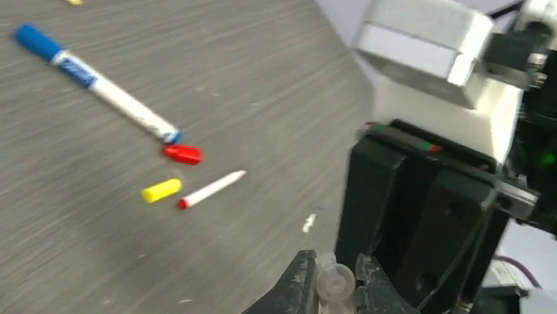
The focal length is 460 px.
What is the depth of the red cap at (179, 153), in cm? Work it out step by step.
Physical span ≈ 3.5 cm
Edges: (162, 150), (202, 158)
Apparent span = sqrt((202 - 162)^2 + (158 - 150)^2) = 41 px
Distance from the camera = focal length * physical span / apparent span = 460 * 3.5 / 41 = 39.3 cm
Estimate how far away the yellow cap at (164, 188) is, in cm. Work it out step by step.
Physical span ≈ 3.4 cm
Edges: (144, 197), (181, 182)
Apparent span = sqrt((181 - 144)^2 + (197 - 182)^2) = 40 px
Distance from the camera = focal length * physical span / apparent span = 460 * 3.4 / 40 = 39.1 cm
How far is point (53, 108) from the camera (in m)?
0.36
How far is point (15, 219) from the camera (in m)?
0.31
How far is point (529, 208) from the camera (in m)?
0.18
